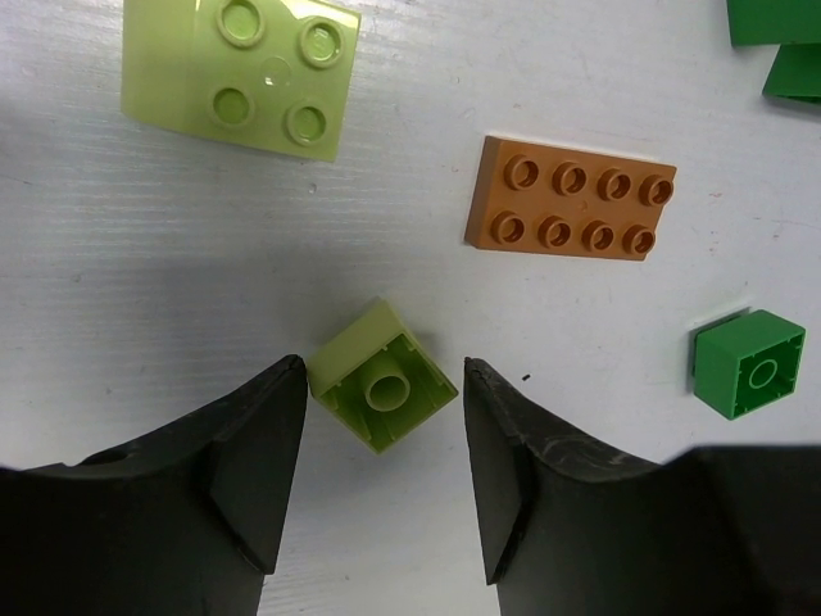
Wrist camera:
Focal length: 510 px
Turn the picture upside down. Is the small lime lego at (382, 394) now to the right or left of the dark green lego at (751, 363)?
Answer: right
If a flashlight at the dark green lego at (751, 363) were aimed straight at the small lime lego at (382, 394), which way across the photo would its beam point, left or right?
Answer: left
